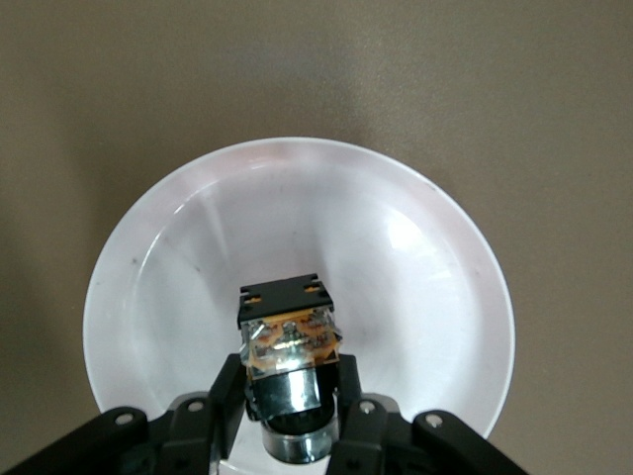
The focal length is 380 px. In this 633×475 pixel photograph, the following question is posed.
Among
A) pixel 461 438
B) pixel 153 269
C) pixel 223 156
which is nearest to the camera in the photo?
pixel 461 438

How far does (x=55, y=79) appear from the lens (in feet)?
0.526

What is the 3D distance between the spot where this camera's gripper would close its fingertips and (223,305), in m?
0.046

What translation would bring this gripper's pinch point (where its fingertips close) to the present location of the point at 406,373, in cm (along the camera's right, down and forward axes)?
(5.2, 0.4, 1.7)

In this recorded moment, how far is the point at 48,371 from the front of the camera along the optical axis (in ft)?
0.619

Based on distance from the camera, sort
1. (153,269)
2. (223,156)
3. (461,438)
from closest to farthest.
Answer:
(461,438) → (223,156) → (153,269)

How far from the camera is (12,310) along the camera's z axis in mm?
182

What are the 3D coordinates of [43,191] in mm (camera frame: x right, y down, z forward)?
(-124, -21, 170)

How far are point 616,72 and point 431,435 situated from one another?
161 mm

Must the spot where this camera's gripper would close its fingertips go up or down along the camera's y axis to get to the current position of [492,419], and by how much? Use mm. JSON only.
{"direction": "down", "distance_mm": 20}

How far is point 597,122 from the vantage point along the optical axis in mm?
160

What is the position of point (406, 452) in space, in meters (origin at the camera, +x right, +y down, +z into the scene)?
(0.024, 0.059, 0.104)

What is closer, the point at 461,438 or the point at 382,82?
the point at 461,438

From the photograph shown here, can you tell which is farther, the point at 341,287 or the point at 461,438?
the point at 341,287

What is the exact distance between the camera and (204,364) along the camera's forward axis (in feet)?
0.591

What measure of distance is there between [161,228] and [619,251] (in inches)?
7.99

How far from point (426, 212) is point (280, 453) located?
0.109 m

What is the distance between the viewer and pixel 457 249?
0.531 feet

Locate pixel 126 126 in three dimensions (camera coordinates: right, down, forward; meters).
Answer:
(-0.083, -0.049, 0.164)

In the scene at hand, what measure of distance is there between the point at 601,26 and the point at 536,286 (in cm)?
11.0

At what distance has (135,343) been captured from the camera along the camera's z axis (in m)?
0.176

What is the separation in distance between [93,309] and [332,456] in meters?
0.127

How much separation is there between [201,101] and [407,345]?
0.466ft

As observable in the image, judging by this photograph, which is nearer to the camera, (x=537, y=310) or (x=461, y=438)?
(x=461, y=438)

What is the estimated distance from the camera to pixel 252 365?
134 millimetres

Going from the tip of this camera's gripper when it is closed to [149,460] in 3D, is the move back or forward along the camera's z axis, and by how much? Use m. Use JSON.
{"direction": "back", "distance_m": 0.060}

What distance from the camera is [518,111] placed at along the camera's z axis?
0.523 feet
